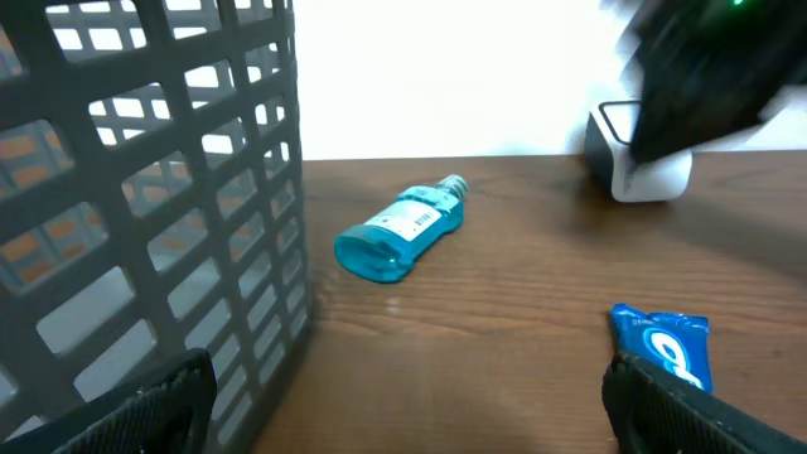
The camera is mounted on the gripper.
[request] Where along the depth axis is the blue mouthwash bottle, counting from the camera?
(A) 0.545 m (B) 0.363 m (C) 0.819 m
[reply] B
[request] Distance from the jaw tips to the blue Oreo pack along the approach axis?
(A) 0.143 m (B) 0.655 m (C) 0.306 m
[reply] A
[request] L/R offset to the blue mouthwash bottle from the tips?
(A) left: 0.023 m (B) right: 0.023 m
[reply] A
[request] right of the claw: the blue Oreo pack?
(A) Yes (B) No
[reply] A
